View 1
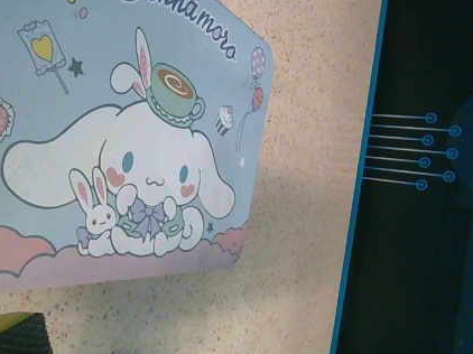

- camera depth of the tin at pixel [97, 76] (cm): 15.1
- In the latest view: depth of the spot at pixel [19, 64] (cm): 12.8
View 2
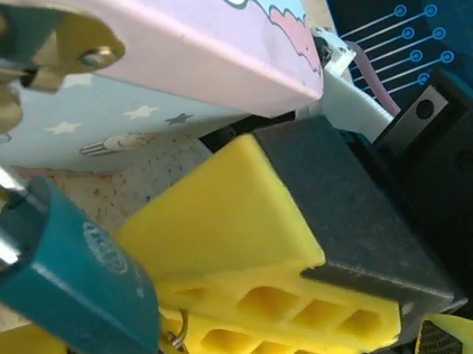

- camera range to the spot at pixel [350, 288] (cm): 8.3
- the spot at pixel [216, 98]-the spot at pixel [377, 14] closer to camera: spot at pixel [216, 98]
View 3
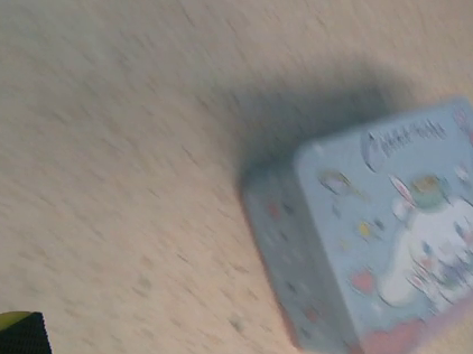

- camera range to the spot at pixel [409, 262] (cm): 25.0
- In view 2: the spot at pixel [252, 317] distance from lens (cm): 8.8
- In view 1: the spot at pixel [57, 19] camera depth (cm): 13.6
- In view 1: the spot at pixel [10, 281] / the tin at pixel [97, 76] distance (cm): 7.1
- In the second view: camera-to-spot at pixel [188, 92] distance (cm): 8.6
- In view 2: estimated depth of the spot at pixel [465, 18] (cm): 60.8
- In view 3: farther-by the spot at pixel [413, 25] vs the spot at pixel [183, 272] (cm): 16.6
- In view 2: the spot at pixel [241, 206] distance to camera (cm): 8.5
